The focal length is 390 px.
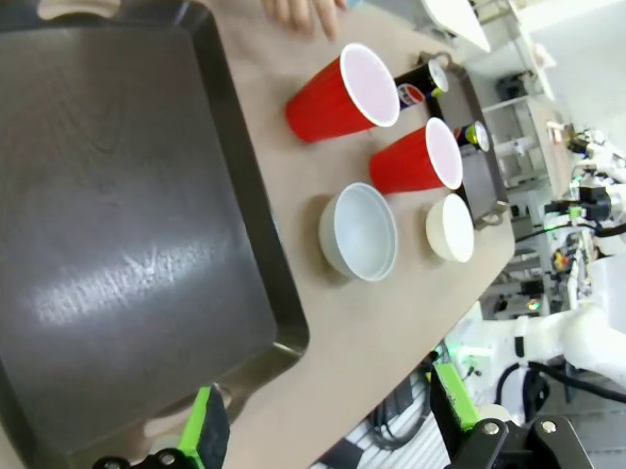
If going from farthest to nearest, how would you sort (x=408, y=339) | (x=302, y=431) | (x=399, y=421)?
1. (x=399, y=421)
2. (x=408, y=339)
3. (x=302, y=431)

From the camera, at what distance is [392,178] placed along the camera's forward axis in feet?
1.660

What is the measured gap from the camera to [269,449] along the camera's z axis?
360 millimetres

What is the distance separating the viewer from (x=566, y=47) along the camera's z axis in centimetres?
256.6

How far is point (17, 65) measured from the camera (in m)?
0.229

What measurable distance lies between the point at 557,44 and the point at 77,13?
358.2cm

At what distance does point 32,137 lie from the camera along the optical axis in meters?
0.243

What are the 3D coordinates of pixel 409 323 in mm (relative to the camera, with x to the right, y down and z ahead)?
(142, 131, 546)

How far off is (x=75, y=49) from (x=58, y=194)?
137 mm

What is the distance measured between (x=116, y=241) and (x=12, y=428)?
174mm

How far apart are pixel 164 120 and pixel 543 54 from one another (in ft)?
10.600

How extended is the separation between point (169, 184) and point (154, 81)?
0.106 metres

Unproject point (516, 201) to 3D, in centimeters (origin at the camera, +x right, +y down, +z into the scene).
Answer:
(137.2, -22.3, 235.1)

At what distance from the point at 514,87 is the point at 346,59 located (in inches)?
145.22

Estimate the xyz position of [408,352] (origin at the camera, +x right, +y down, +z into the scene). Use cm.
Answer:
(13.9, 17.2, 53.5)

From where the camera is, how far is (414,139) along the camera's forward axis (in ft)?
1.535

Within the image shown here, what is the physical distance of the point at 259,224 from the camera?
14.81 inches

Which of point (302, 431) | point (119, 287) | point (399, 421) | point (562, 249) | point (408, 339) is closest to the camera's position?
point (119, 287)

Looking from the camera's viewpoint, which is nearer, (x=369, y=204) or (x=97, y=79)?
(x=97, y=79)

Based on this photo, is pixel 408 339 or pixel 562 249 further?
pixel 562 249

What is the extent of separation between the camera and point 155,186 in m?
0.322

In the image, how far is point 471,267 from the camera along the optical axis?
721 mm

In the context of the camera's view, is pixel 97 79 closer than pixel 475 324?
Yes
